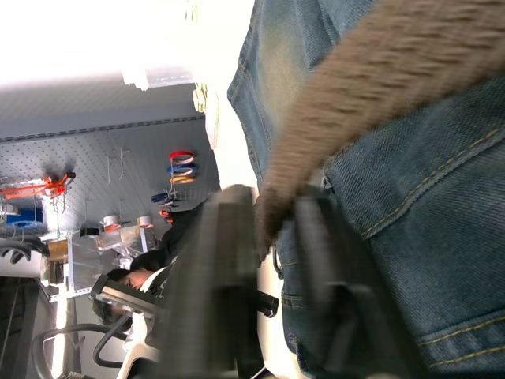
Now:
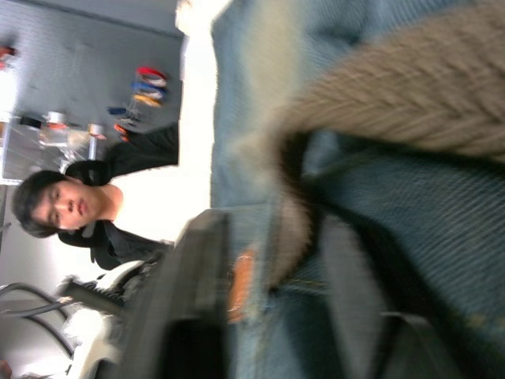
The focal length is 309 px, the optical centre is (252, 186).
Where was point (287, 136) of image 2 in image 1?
moved
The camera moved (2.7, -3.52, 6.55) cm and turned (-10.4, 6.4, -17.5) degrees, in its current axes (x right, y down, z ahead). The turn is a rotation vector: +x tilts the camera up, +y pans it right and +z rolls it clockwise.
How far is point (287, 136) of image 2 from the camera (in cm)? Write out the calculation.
Match in image 1: it moved, so can't triangulate
Estimated depth ≈ 8.3 cm
